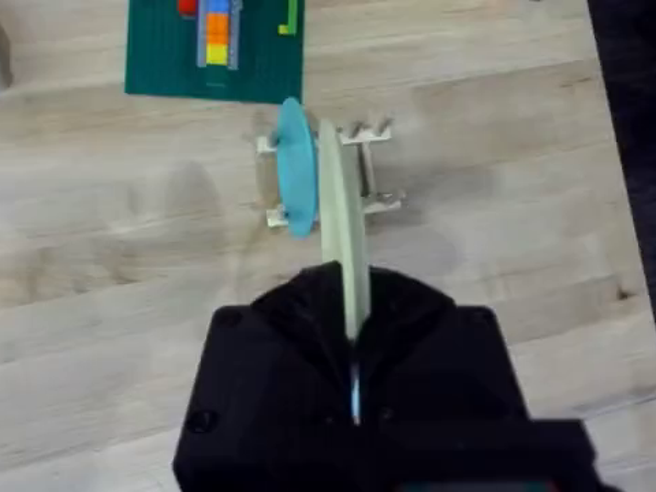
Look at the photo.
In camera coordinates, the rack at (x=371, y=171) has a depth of 48 cm.
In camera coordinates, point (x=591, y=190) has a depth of 51 cm.
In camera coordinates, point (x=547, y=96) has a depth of 51 cm.
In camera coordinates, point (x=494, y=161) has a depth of 50 cm.
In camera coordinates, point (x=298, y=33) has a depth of 48 cm.
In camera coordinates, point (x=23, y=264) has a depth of 45 cm.
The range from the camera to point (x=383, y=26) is 49 cm.
